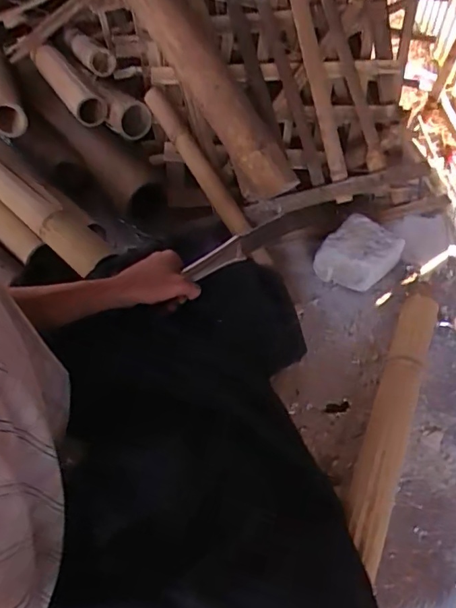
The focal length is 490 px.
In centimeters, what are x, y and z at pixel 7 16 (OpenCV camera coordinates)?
(-51.1, -66.7, 115.3)

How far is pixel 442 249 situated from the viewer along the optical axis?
998 mm

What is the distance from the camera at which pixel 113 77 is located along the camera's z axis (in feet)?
3.342

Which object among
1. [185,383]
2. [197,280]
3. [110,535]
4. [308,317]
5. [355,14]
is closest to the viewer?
[110,535]

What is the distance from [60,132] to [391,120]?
684 mm

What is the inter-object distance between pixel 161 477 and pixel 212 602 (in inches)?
5.14

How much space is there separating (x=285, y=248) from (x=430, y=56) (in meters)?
1.987

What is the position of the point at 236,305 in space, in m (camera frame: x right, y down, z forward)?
(0.012, 0.002, 0.752)

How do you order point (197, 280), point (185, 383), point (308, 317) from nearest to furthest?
point (185, 383) → point (197, 280) → point (308, 317)

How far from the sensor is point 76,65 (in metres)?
1.046

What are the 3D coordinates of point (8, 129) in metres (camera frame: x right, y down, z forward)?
(-0.415, -0.329, 0.938)

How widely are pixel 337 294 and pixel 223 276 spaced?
284mm

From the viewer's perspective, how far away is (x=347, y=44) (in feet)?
3.344

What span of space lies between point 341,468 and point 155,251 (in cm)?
43.9

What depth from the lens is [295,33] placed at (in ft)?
3.291

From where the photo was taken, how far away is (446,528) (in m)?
0.713

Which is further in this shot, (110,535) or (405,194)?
(405,194)

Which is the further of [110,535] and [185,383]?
[185,383]

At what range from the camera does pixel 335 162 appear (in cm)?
99.4

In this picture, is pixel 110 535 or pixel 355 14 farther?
pixel 355 14

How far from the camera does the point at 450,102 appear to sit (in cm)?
217.9

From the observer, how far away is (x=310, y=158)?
991 mm

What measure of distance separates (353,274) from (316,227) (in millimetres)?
129
